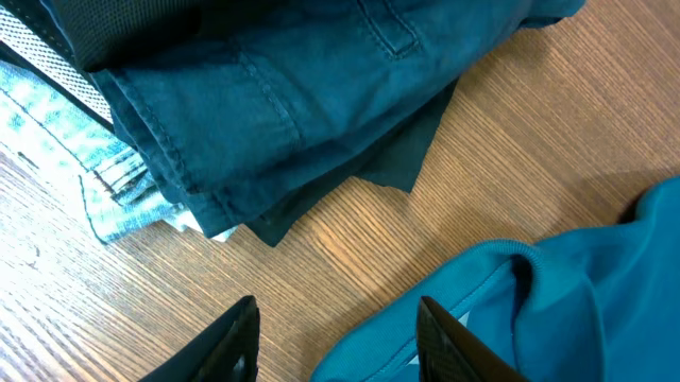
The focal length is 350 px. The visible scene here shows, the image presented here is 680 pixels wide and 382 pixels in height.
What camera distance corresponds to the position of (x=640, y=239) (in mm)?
215

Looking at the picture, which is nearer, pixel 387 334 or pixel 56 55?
pixel 56 55

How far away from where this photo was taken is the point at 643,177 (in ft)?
0.79

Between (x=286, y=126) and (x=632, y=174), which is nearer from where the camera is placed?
(x=286, y=126)

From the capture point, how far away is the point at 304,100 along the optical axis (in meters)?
0.12

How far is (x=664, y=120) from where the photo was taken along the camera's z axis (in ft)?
0.80

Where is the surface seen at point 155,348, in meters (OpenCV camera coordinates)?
(-0.102, 0.086, 0.187)

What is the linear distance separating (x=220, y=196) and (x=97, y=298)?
11.7cm

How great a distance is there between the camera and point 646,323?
0.775 feet

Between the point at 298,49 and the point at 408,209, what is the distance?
0.12 meters

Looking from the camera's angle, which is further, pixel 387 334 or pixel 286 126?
pixel 387 334

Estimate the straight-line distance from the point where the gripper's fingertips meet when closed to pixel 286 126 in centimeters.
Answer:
6.1

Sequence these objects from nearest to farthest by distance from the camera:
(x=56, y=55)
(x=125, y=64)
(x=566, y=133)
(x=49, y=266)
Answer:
(x=125, y=64), (x=56, y=55), (x=49, y=266), (x=566, y=133)

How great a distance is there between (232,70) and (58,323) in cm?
17.1

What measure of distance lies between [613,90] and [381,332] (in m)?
0.23

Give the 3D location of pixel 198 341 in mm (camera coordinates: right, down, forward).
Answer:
(-28, 30, 68)

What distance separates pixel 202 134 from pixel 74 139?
8.2 centimetres

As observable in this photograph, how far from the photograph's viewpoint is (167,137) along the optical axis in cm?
9.7

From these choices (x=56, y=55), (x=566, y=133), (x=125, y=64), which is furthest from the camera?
(x=566, y=133)

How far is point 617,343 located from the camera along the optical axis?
232 mm

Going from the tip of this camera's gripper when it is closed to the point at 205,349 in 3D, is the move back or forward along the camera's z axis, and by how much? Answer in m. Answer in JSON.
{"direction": "back", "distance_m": 0.031}

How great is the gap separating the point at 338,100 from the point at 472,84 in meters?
0.13

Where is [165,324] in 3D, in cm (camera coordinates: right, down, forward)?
(-9.7, 7.3, 18.8)

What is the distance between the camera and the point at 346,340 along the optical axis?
0.631ft

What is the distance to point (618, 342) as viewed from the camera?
232 mm

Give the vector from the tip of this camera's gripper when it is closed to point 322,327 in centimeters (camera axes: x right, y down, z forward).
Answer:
(-1.0, 4.6, 10.7)

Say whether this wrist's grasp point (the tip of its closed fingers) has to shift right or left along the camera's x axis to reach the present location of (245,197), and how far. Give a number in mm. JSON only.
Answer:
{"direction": "left", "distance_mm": 35}
